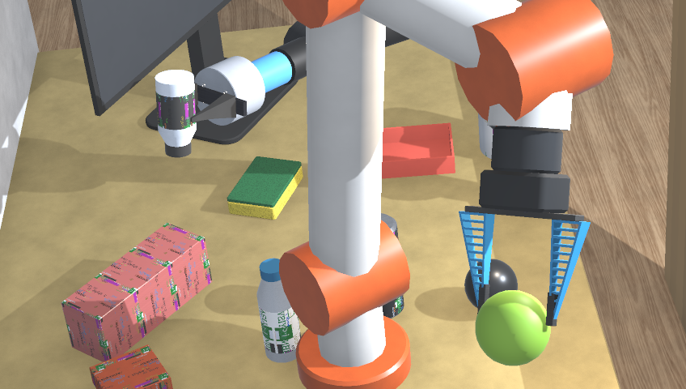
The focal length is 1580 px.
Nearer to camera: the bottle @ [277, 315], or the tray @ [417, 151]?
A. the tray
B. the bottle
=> B
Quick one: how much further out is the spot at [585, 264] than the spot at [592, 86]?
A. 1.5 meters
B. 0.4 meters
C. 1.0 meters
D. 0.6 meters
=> A
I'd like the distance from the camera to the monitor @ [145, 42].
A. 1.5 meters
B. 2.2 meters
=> B
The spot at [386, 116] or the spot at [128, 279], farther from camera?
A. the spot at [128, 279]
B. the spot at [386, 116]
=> B
